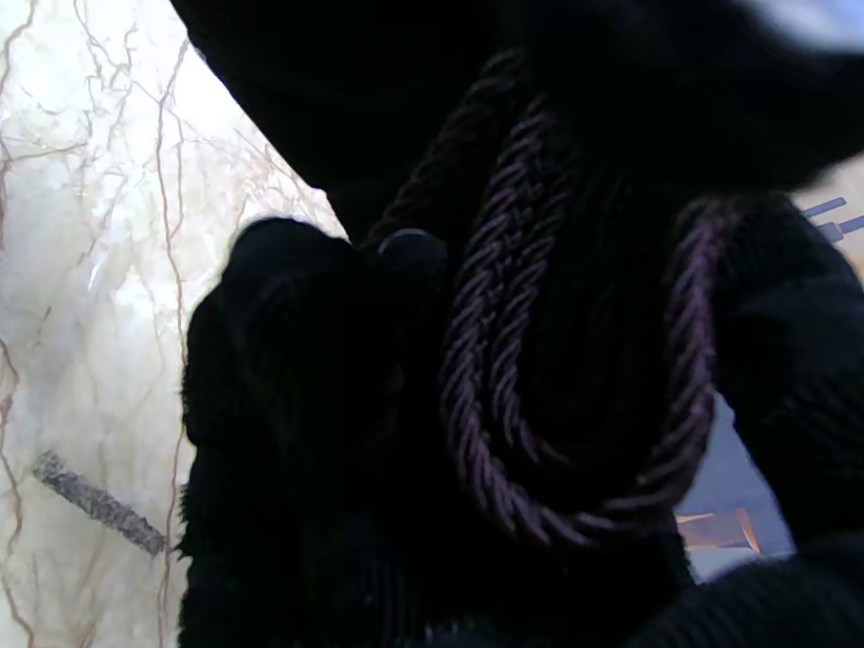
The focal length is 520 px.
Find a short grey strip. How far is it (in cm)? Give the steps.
Position in the image: (63, 481)
Opposite edges: (37, 460), (162, 550)
Size in the image = sqrt((162 - 37)**2 + (550 - 460)**2) = 154 px
True size ~ 5.2 cm
Depth = focal length * true size / size in the image = 520 * 5.2 / 154 = 17.6 cm
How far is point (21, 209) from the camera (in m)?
0.17
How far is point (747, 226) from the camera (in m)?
0.08
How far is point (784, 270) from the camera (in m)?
0.07
